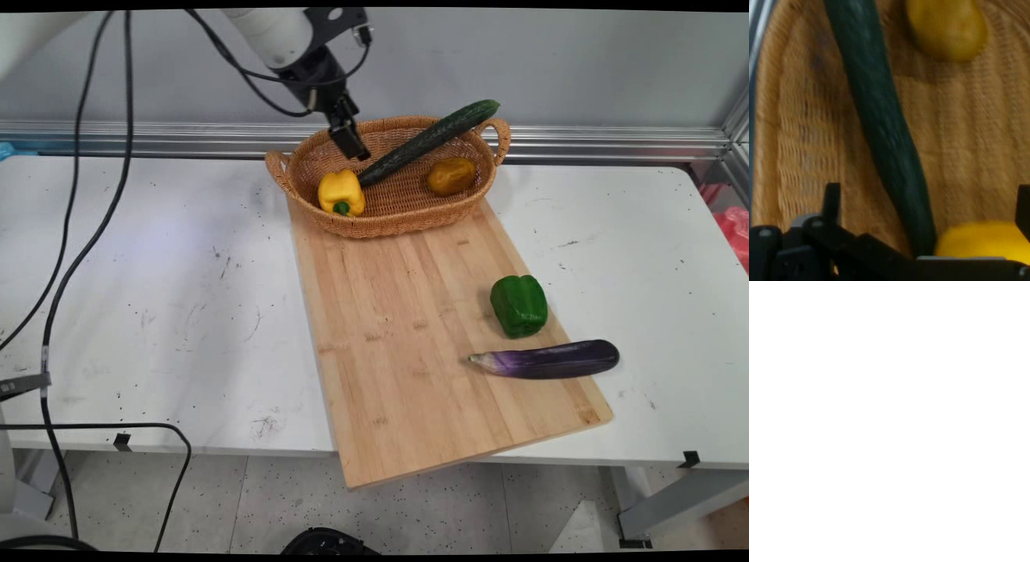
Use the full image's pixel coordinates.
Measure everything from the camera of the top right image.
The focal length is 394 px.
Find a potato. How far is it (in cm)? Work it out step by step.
Pixel: (944, 13)
Endpoints: (907, 14), (982, 14)
Span in pixels = 982 - 907 = 75 px
Physical span ≈ 5.6 cm
Depth = focal length · physical span / span in pixels = 394 · 5.6 / 75 = 29.4 cm
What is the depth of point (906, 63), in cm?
34.5
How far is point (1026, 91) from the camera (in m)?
0.317
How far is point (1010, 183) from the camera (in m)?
0.306
